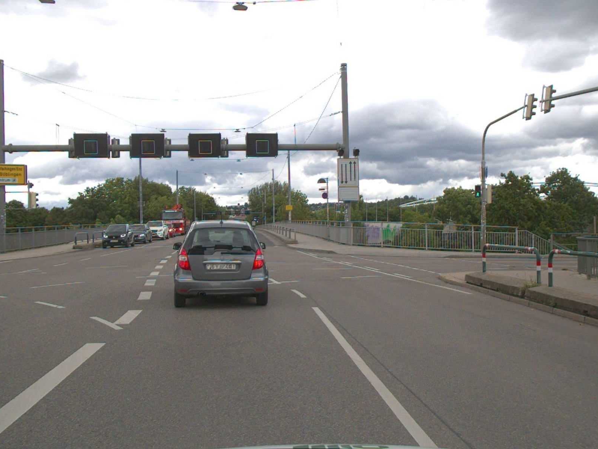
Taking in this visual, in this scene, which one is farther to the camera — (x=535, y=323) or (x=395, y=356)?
(x=535, y=323)

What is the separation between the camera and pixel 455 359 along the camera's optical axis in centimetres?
682

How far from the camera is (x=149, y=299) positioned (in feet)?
40.9

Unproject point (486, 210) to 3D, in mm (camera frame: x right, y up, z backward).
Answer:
(11271, 825, -36068)

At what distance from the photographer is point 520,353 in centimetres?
715

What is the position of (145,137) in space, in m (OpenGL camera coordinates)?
(-8.66, 4.68, -34.10)

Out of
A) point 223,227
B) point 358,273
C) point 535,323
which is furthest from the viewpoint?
point 358,273

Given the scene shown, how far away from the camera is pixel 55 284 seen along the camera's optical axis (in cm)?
1609

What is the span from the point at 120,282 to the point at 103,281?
96 cm

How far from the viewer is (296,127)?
117 feet

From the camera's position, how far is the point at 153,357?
707cm

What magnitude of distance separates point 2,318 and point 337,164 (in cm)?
2631

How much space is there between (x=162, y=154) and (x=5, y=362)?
92.4ft

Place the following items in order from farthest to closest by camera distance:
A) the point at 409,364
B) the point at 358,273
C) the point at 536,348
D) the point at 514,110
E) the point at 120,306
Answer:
the point at 514,110
the point at 358,273
the point at 120,306
the point at 536,348
the point at 409,364

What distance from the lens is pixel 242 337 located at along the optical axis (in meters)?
8.21

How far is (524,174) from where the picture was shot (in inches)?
1407

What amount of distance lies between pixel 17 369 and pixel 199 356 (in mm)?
1944

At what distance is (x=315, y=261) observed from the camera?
24.4m

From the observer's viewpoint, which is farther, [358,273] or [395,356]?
[358,273]

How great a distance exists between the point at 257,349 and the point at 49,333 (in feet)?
11.4

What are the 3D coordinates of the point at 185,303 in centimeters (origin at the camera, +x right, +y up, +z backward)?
(-202, -135, -1083)

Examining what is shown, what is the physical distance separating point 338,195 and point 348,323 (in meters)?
25.9
